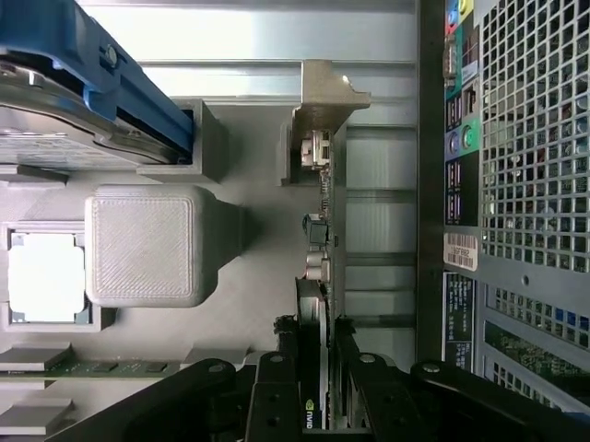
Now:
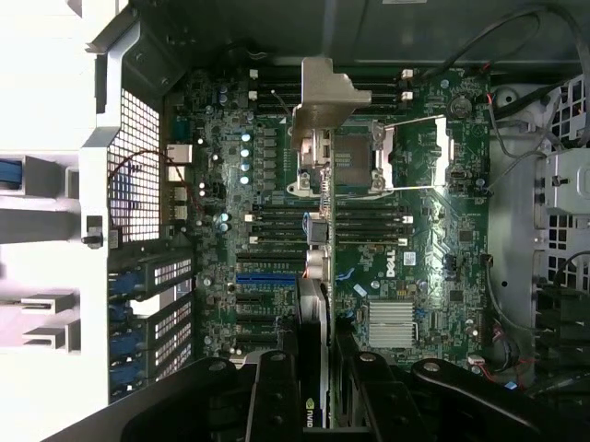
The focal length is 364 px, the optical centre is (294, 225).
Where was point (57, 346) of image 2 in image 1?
out of view
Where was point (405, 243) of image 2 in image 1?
out of view
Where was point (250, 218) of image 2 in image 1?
out of view
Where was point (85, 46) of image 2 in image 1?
out of view
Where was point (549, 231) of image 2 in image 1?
out of view
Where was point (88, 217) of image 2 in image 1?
out of view
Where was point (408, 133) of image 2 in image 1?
out of view
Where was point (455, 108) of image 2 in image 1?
out of view
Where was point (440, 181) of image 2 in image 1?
out of view
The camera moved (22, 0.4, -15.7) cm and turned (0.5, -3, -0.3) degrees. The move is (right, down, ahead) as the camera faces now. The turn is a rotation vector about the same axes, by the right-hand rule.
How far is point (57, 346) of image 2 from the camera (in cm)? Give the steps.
Match in image 1: out of view, so can't triangulate
Depth by eye ≈ 36.1 cm
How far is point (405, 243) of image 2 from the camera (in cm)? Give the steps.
Match in image 1: out of view, so can't triangulate
Depth by eye ≈ 34.8 cm
